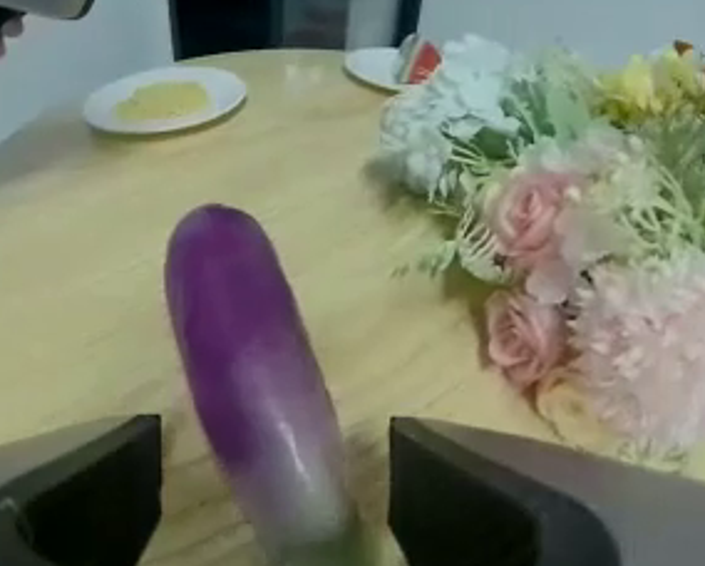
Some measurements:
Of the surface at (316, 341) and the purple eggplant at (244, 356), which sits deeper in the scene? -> surface at (316, 341)
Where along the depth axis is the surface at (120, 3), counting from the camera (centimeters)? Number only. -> 92.6
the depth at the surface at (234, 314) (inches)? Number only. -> 4.2
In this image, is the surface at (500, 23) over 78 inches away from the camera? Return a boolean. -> false
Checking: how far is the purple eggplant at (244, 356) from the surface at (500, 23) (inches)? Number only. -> 42.1
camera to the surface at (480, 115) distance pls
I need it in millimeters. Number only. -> 180
